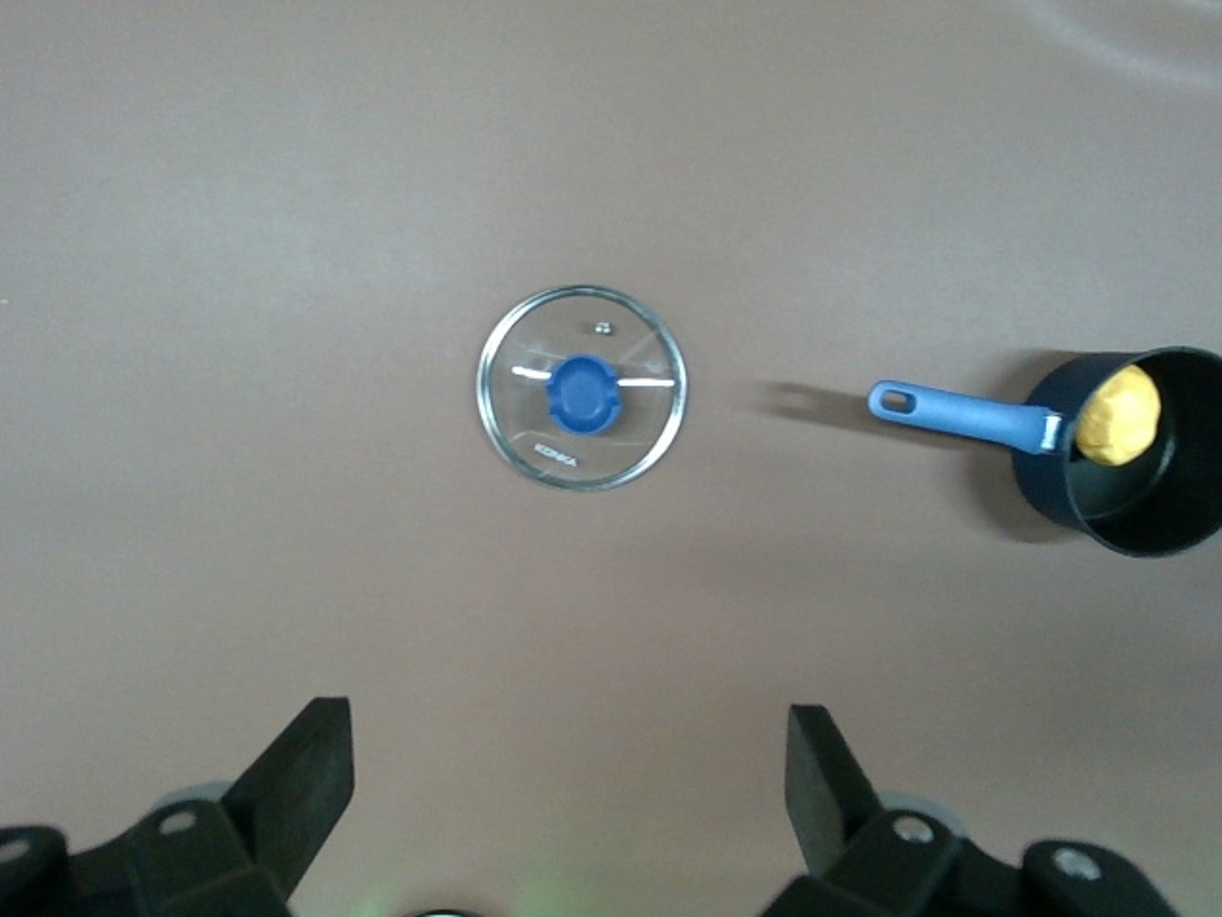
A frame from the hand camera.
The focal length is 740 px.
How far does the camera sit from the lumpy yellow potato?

60.4cm.

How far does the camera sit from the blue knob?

56.3cm.

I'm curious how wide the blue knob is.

5.4cm.

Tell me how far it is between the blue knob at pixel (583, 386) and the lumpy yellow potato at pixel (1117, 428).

44.1cm.

